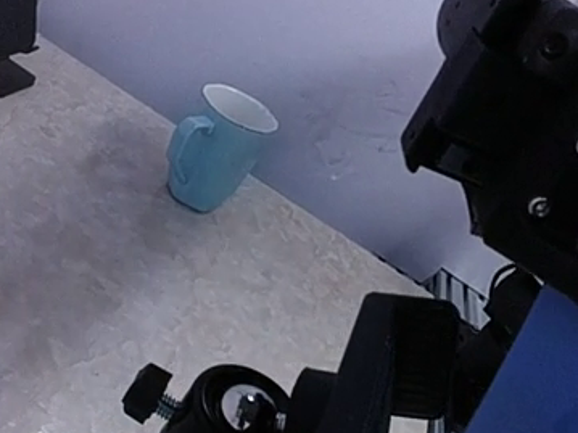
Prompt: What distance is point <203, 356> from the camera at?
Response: Approximately 0.422 m

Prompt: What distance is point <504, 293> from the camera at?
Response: Approximately 0.528 m

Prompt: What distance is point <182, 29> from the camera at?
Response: Approximately 0.737 m

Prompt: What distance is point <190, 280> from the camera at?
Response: Approximately 0.486 m

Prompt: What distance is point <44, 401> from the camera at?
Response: Approximately 0.317 m

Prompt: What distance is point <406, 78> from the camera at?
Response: Approximately 0.688 m

